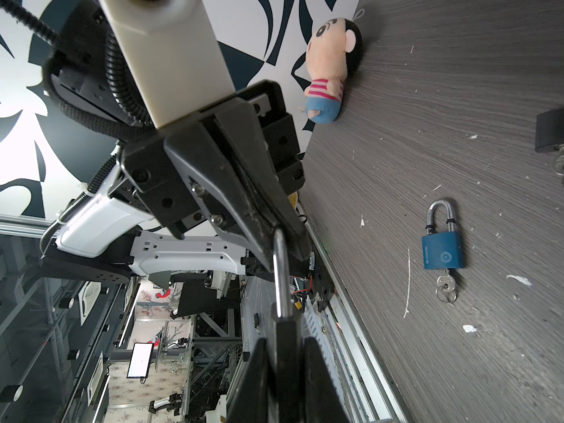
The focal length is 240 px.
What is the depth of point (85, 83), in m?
0.15
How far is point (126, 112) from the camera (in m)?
0.16
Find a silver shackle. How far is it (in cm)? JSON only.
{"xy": [437, 203], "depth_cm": 26.5}
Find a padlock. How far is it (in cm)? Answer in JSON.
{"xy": [442, 245], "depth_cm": 24.3}
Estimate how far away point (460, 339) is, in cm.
22.7
